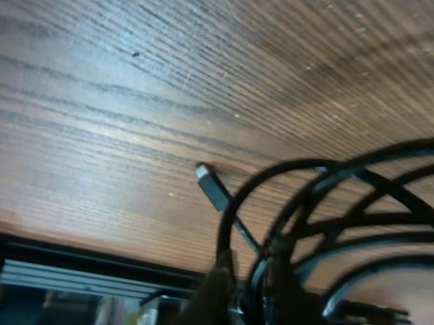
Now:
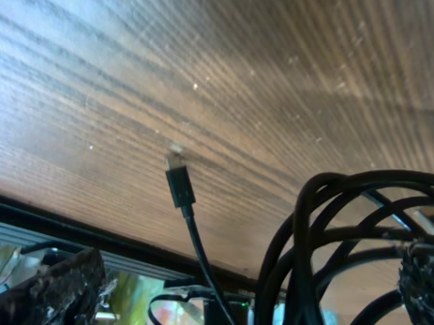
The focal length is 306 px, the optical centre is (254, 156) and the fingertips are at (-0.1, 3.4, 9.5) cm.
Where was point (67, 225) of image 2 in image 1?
[170, 273]
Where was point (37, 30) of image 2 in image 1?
[112, 109]
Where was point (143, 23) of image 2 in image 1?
[182, 78]
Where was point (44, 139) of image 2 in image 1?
[135, 196]
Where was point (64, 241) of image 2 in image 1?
[170, 288]
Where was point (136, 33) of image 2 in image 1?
[179, 87]
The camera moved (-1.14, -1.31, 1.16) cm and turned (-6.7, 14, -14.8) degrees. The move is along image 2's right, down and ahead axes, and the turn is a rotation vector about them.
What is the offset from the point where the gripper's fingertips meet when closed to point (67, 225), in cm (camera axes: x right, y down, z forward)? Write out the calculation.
Same point in image 1: (170, 273)
Lens distortion: small
With the camera's turn undone = (170, 273) rotated by (6.7, -14, 14.8) degrees = (61, 208)
Shift in y = 208 − 225 = -17 px
Pixels from centre = 208 − 156 = 52 px
Depth = (focal length × move down − pixels from centre × move ahead) ÷ shift = (306 × (-1.31) − 52 × 1.16) ÷ (-17) = (-400.86 − 60.32) ÷ (-17) = -461.18 ÷ (-17) = 27.1 cm
Right of the camera = (x − centre x) × depth ÷ focal length = (67 − 254) × 27.1 ÷ 306 = -16.6 cm
Down from the camera = (y − centre y) × depth ÷ focal length = (225 − 156) × 27.1 ÷ 306 = 6.1 cm
From the fingertips = (right, down, depth) − fingertips = (-16.6, 6.1, 27.1) − (-0.1, 3.4, 9.5) = (-16.5, 2.7, 17.6) cm
Between the fingers? no
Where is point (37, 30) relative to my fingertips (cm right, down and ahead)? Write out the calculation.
Same point in image 1: (112, 109)
Lens distortion: small
With the camera's turn undone = (112, 109) rotated by (6.7, -14, 14.8) degrees = (27, 8)
Shift in y = 8 − 30 = -22 px
Pixels from centre = 8 − 156 = -148 px
Depth = (focal length × move down − pixels from centre × move ahead) ÷ shift = (306 × (-1.31) − (-148) × 1.16) ÷ (-22) = (-400.86 − (-171.68)) ÷ (-22) = -229.18 ÷ (-22) = 10.4 cm
Right of the camera ≈ -7.5 cm
Down from the camera ≈ -4.4 cm
From the fingertips = (right, down, depth) − fingertips = (-7.5, -4.4, 10.4) − (-0.1, 3.4, 9.5) = (-7.4, -7.8, 0.9) cm
Between the fingers? no
